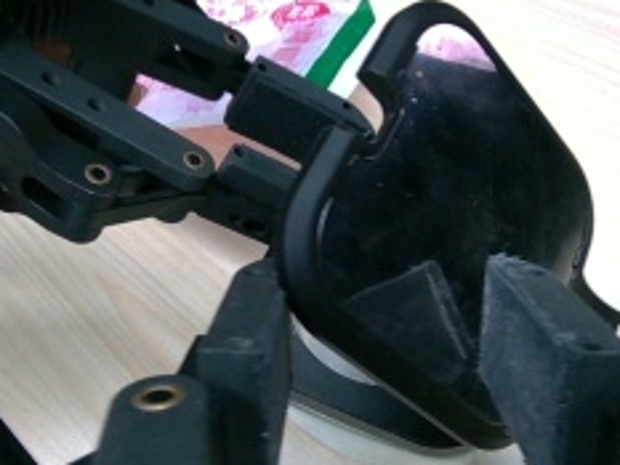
Comparing the surface at (544, 229) with the surface at (365, 301), the object at greater depth is the surface at (544, 229).
The surface at (453, 57) has a depth from the camera of 0.141m.
A string stretched from the surface at (365, 301) to the surface at (67, 383) would measure 0.172m.
From the lens, the surface at (163, 158) is about 0.130m away.
